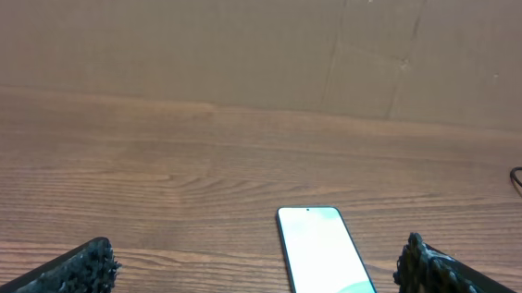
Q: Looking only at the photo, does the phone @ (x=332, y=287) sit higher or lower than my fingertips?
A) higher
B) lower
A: B
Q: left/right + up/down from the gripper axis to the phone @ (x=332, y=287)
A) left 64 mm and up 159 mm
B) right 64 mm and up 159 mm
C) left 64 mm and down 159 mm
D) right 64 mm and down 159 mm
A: D
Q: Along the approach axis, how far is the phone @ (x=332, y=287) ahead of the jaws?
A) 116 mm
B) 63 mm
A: A
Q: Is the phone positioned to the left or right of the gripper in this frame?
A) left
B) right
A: B
